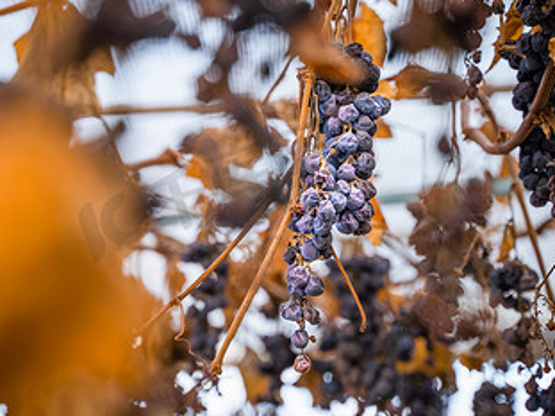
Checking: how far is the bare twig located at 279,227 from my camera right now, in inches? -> Maybe 27.0 in.
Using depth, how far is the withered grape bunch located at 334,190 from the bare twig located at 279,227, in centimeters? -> Best guess: 4.1 cm.
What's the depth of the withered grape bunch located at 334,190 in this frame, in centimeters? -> 67.7 cm, roughly.
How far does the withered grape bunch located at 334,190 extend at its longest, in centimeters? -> My estimate is 19.4 cm.
